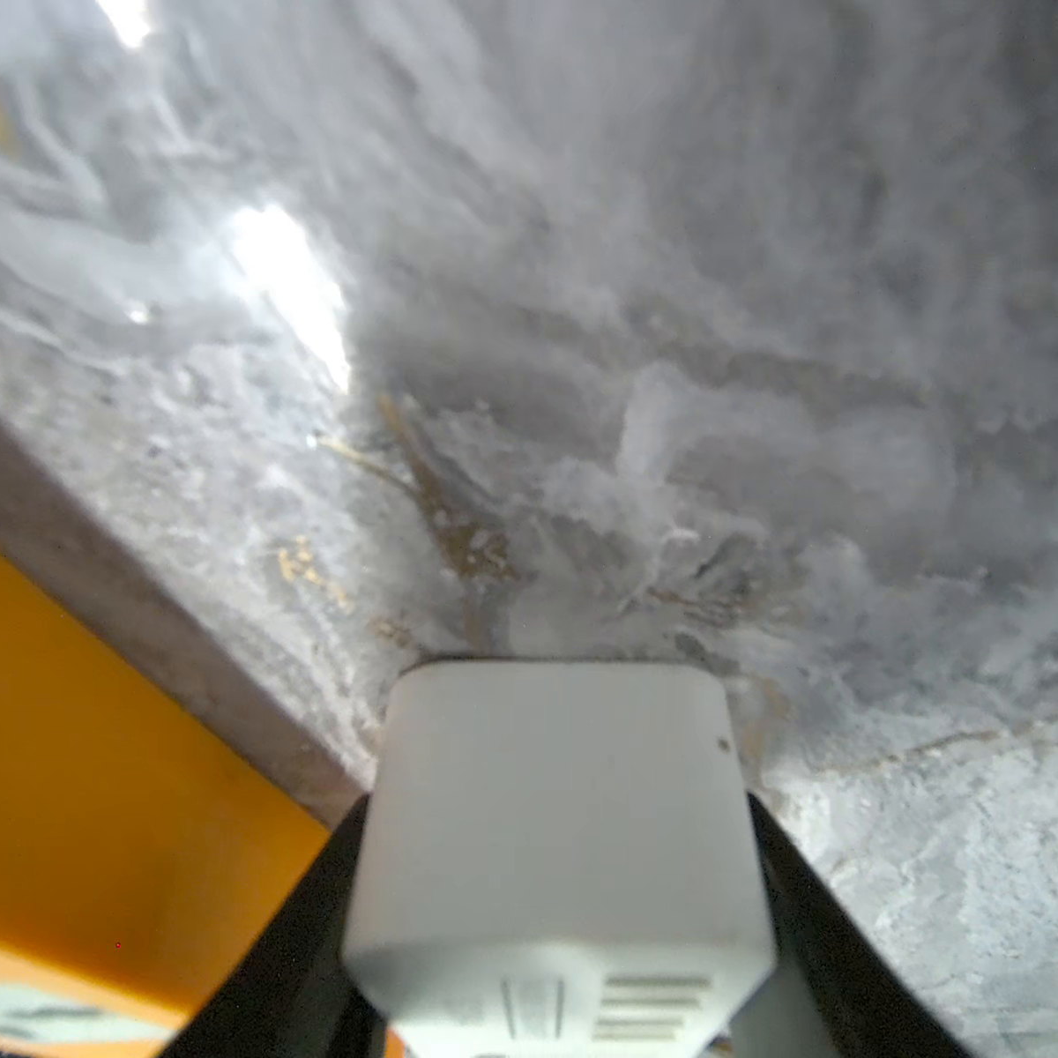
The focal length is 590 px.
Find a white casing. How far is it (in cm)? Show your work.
Location: (563, 923)
Opposite edges: (359, 859), (757, 859)
Apparent size = 757 - 359 = 398 px
Actual size: about 4.6 cm
Depth = focal length * actual size / apparent size = 590 * 4.6 / 398 = 6.8 cm
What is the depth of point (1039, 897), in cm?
14.0
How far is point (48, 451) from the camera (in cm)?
6.1
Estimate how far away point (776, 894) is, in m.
0.08
